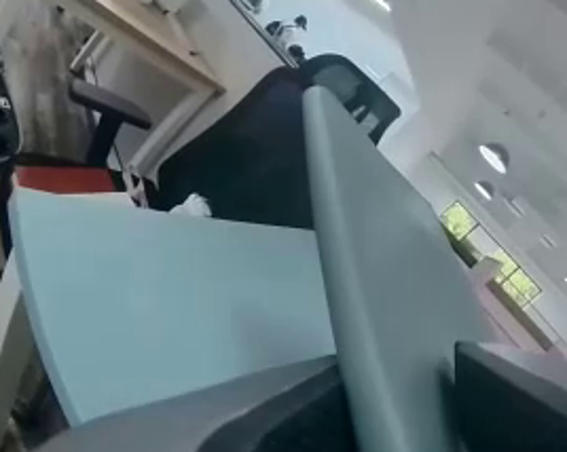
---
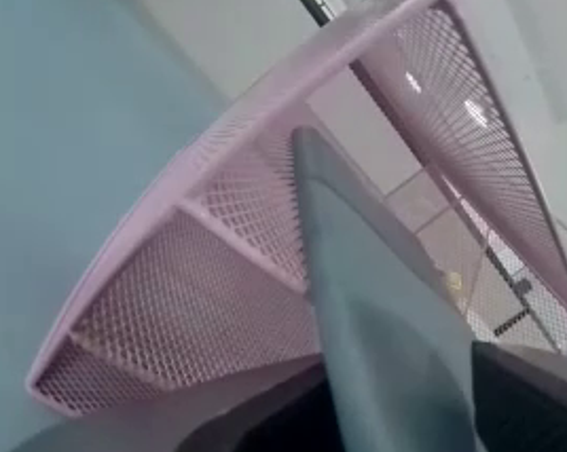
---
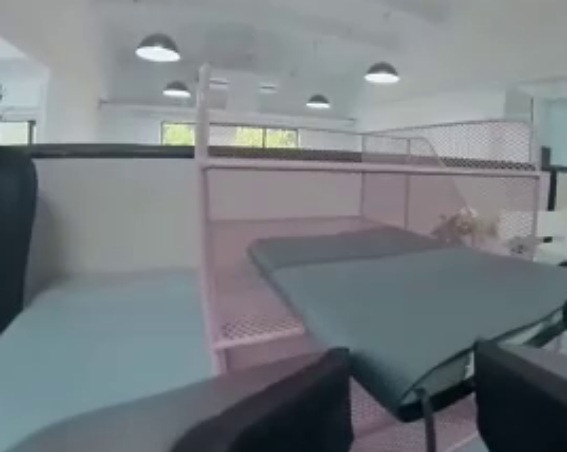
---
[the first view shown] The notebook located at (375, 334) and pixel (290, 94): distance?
It comes to 91.8 cm.

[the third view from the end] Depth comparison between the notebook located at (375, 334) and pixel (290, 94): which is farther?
I think pixel (290, 94).

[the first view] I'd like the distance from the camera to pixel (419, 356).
Its depth is about 10.4 cm.

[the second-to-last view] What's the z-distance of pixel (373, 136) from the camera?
Roughly 65.9 cm from the viewpoint.

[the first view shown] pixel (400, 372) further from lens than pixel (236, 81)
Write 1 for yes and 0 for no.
0

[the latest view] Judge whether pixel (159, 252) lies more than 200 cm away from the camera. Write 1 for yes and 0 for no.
0

